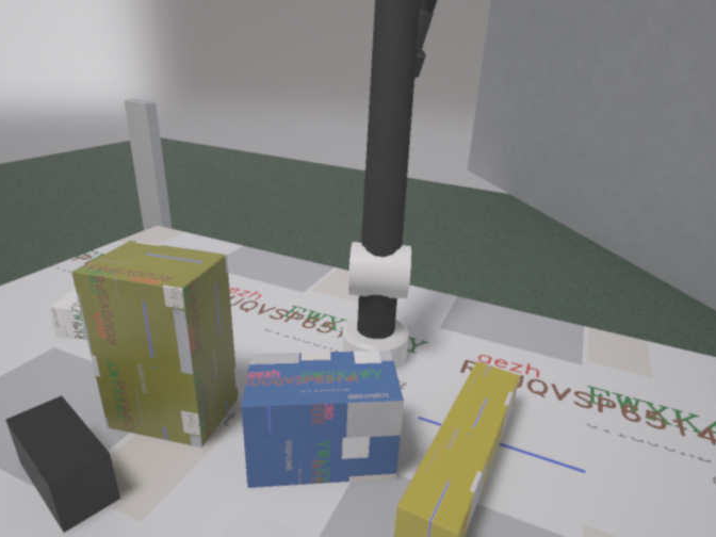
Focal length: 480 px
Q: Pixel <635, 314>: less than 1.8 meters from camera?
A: No
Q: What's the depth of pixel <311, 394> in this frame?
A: 0.364 meters
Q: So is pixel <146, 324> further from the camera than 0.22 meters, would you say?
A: Yes
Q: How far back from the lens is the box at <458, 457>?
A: 0.369 meters
